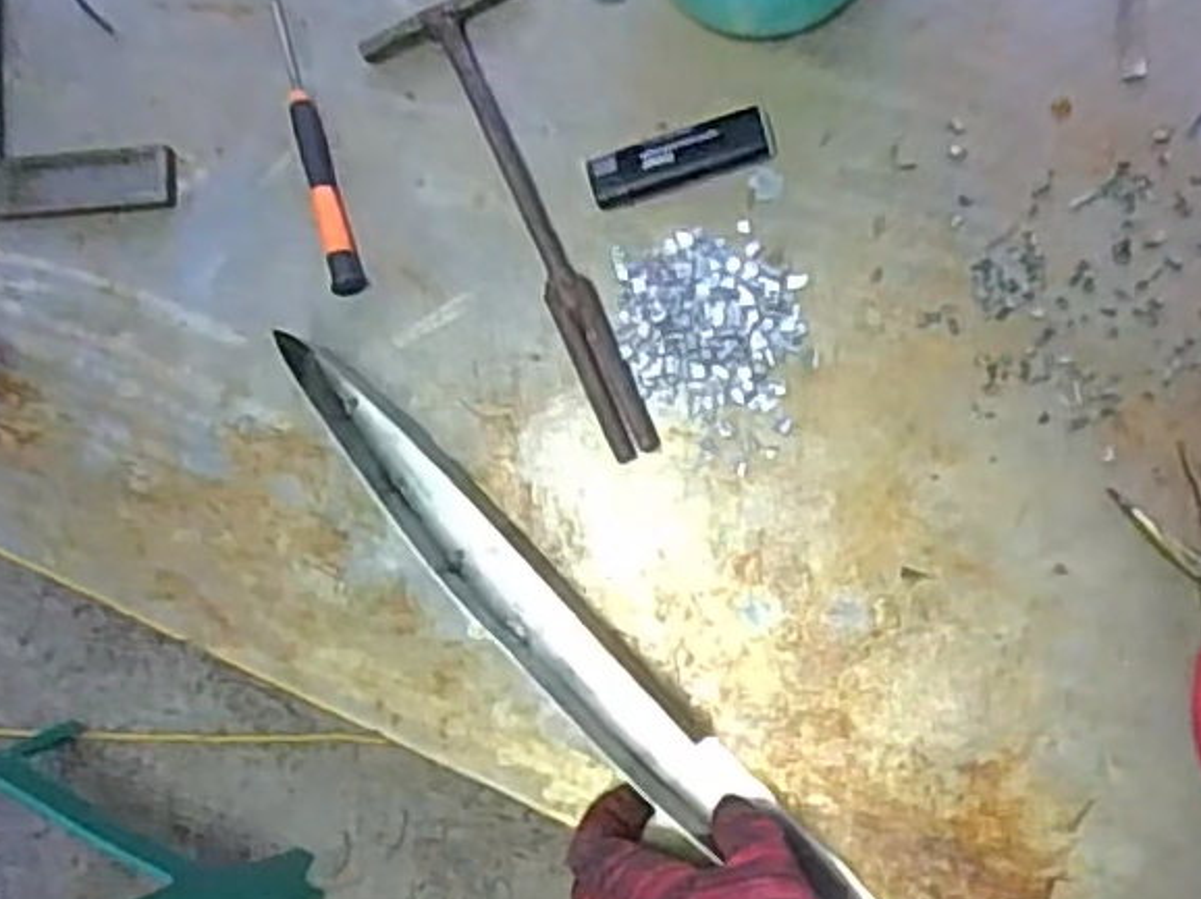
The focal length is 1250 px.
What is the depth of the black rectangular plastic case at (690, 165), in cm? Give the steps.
Opposite edges: (590, 189), (770, 130)
Physical span ≈ 8.3 cm
Span in the image = √((770 - 590)² + (189 - 130)²) = 189 px
Distance from the camera = focal length × physical span / span in the image = 1250 × 8.3 / 189 = 54.9 cm
